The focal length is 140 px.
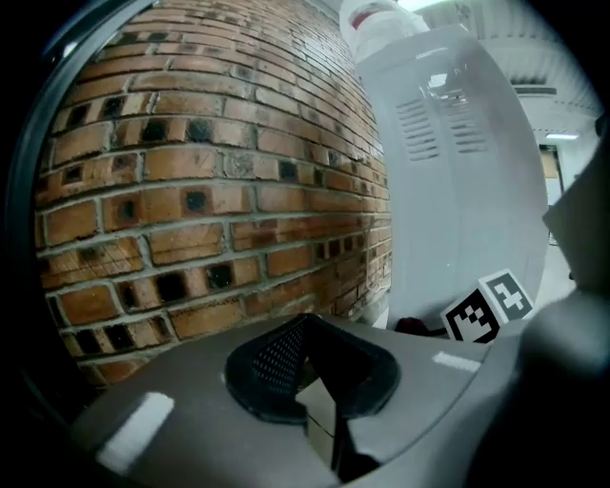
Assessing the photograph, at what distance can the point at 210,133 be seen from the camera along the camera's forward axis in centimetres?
17.8

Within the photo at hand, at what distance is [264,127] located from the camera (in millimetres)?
237

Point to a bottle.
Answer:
[381,22]

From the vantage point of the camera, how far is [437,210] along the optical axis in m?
0.180

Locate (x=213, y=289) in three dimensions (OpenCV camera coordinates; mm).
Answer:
(-142, 73, 199)

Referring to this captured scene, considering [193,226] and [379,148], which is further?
[379,148]

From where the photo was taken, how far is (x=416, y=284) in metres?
0.219

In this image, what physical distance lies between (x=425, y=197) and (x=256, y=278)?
319 mm

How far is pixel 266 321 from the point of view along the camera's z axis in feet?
0.844

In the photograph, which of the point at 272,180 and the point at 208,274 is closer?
the point at 208,274

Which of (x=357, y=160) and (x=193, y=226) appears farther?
(x=357, y=160)

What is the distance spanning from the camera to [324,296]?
1.185 ft

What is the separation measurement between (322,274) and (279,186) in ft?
0.740

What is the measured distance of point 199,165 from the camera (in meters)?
0.177

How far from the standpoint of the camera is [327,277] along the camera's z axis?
0.365 metres

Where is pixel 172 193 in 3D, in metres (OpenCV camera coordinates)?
(-0.186, -0.070, 0.157)

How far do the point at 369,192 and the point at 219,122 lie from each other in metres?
0.507

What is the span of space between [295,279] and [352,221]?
0.834 ft
